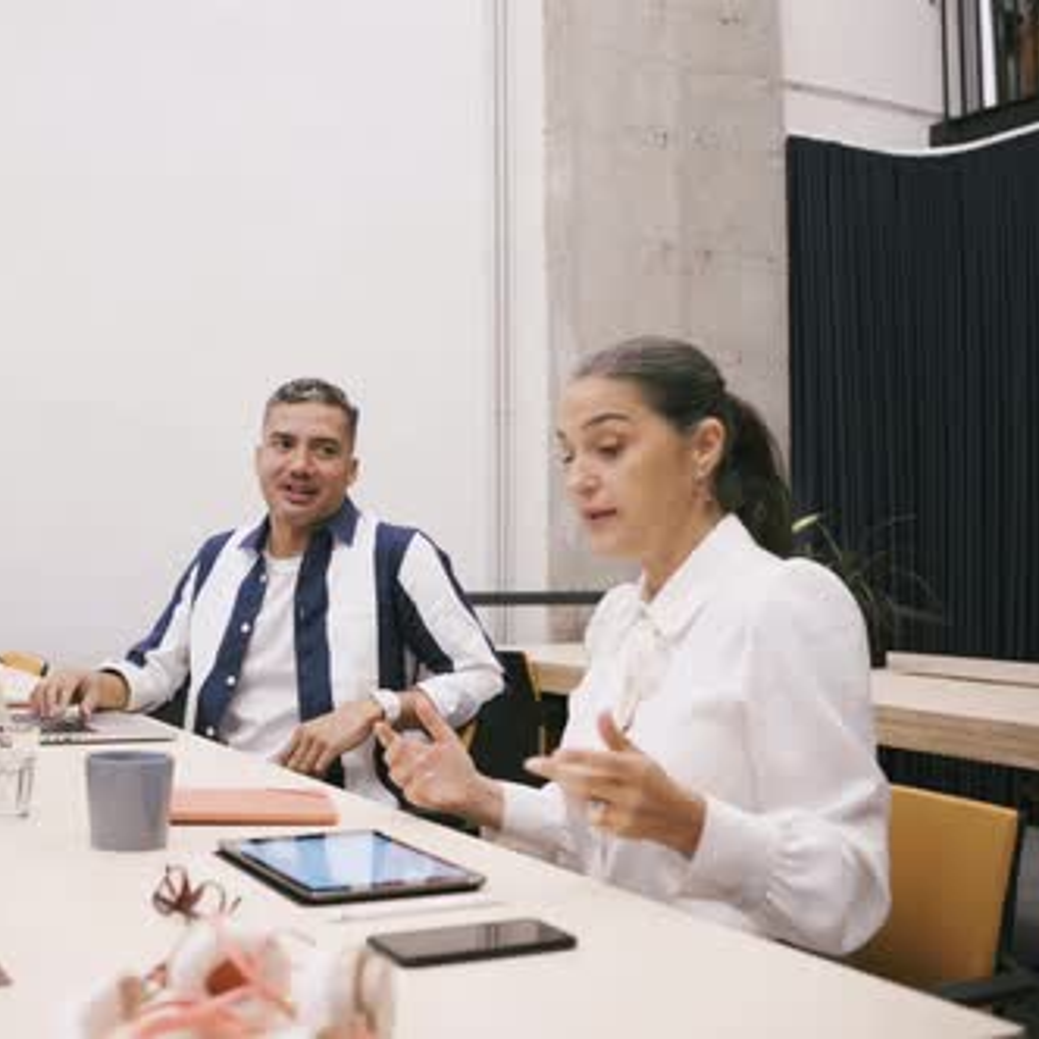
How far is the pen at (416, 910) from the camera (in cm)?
110.5
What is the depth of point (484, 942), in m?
0.983
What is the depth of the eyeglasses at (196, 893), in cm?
110.9
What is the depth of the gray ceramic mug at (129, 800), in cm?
132.8
